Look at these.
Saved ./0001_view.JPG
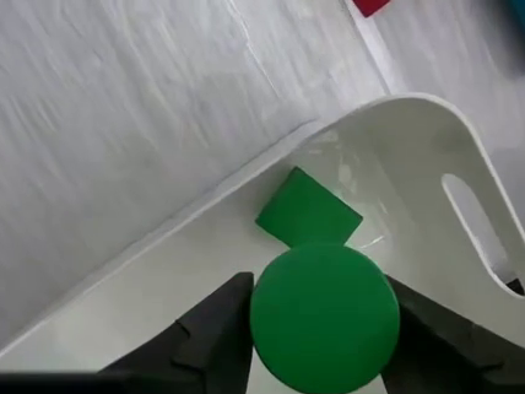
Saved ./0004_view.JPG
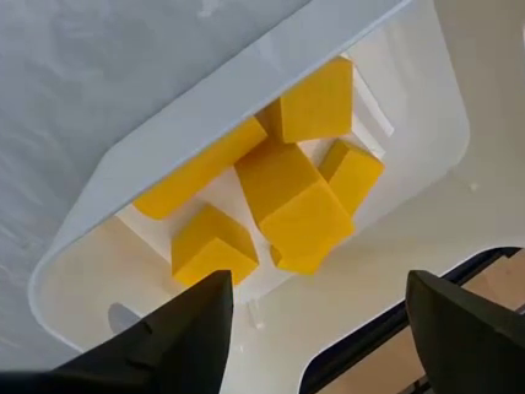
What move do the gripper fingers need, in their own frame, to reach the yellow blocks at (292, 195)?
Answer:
left: 0.01 meters, up: 0.01 meters, forward: 0.05 meters
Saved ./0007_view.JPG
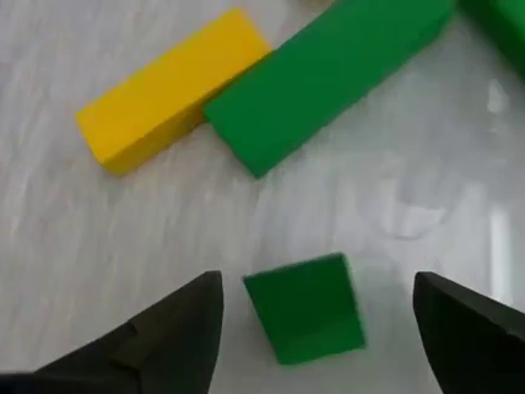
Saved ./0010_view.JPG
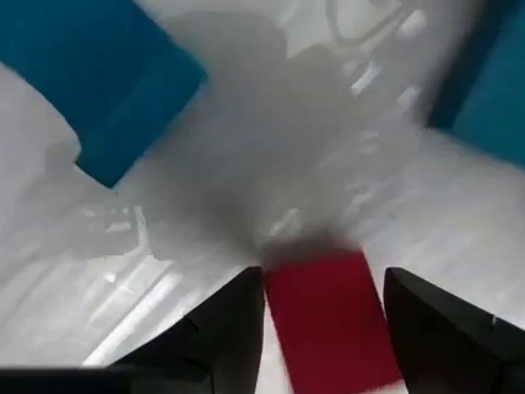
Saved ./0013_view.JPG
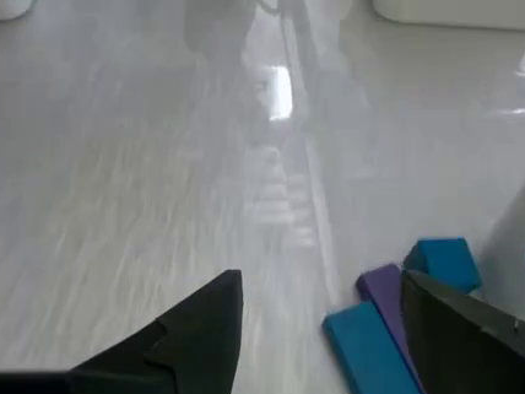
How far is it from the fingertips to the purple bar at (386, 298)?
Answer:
0.13 meters
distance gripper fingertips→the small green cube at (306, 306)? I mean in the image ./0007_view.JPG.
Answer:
0.01 meters
